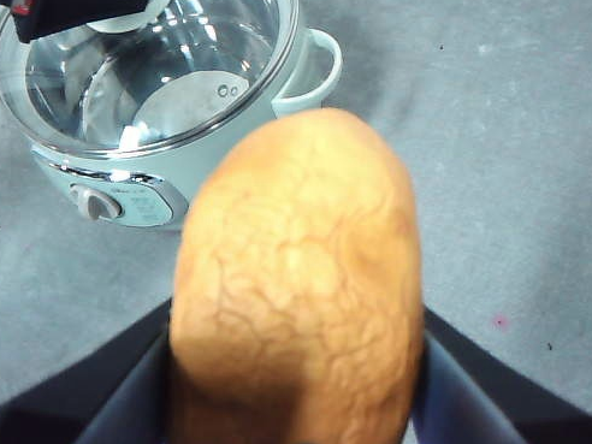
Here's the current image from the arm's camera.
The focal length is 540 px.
1. Do you think the potato at (300, 301) or the pot at (122, 195) is closer to the camera?
the potato
2. which of the surface at (118, 16) and the surface at (532, 389) does the camera see from farther away
the surface at (118, 16)
3. Camera-to-surface at (243, 43) range? No need to be exact.
approximately 501mm
4. At what distance from the camera does the surface at (184, 142) appear? No need to be exact.
approximately 362mm
5. distance from camera to the surface at (238, 414)? No need to be exact.
approximately 90mm
6. The surface at (258, 71) or the surface at (362, 376), farther from camera?
the surface at (258, 71)
